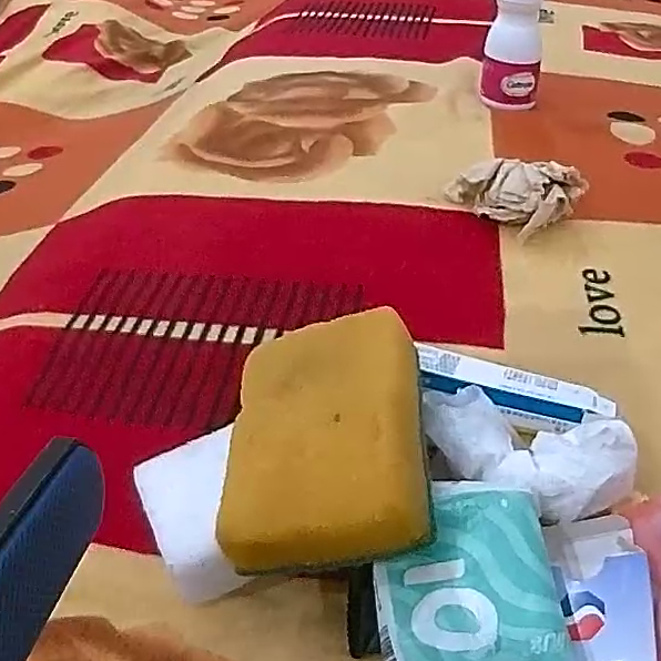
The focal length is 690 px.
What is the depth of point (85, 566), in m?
0.231
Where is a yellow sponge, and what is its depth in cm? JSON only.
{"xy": [327, 486], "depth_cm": 19.2}
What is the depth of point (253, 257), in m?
0.388
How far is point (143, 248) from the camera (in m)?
0.392
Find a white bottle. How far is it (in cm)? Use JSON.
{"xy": [511, 46], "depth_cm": 53.0}
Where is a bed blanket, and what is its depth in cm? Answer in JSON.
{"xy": [161, 171], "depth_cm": 46.3}
